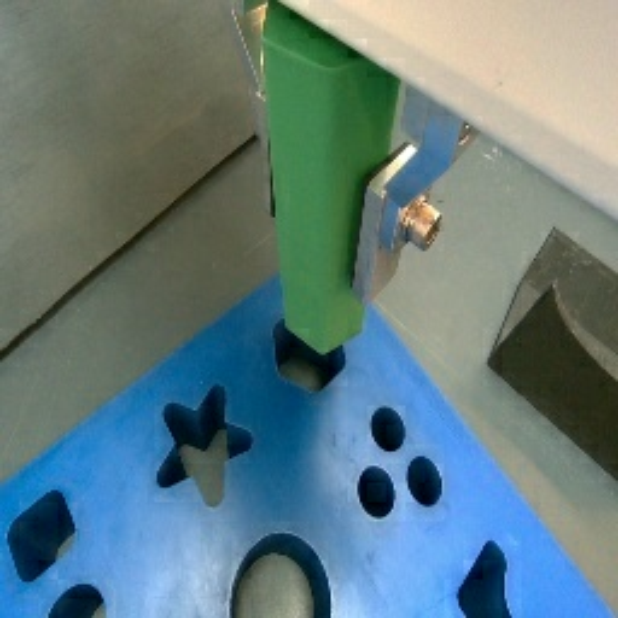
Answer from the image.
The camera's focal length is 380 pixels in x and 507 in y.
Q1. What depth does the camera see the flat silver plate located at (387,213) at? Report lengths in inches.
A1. 4.4 inches or so.

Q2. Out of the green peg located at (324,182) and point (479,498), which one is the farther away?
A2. It would be point (479,498).

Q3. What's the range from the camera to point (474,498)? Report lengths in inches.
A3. About 7.5 inches from the camera.

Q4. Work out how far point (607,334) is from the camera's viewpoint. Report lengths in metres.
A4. Its depth is about 0.299 metres.

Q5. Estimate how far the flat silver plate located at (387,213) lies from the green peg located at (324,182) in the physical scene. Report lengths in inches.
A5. Roughly 0.8 inches in a straight line.

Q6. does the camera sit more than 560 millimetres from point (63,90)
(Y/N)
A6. N

